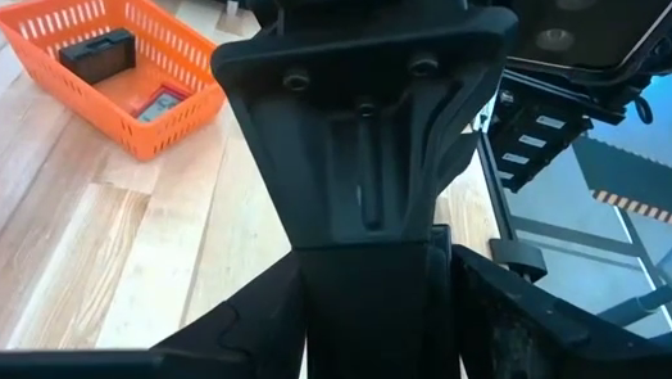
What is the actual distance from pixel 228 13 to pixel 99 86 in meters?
0.194

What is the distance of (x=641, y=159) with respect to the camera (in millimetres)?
2399

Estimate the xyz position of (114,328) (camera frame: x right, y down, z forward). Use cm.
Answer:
(-13.6, 8.5, 25.5)

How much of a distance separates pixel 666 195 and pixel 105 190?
2.763 m

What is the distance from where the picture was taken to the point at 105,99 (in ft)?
0.959

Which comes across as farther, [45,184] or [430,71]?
[45,184]

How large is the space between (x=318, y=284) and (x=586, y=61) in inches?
4.24

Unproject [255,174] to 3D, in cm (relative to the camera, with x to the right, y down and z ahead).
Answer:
(-6.9, -1.3, 36.3)

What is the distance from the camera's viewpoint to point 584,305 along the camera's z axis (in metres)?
1.542

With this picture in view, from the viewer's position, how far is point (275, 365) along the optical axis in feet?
0.231

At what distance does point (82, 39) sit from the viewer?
1.207 feet

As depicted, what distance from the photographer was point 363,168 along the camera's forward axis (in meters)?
0.086

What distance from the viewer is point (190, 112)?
32.9cm

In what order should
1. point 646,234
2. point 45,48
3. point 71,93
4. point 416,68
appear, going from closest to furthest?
point 416,68 < point 71,93 < point 45,48 < point 646,234

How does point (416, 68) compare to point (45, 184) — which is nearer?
point (416, 68)

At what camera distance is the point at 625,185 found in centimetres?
216.1

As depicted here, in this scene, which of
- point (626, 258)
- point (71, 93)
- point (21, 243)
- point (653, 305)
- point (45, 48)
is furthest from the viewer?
point (626, 258)

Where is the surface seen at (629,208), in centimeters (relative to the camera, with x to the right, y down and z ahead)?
(147.1, 9.7, 204.1)

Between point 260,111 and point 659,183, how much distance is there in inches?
113.48

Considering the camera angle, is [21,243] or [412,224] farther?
[21,243]

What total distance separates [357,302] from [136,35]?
0.389m

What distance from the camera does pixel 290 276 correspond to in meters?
0.085
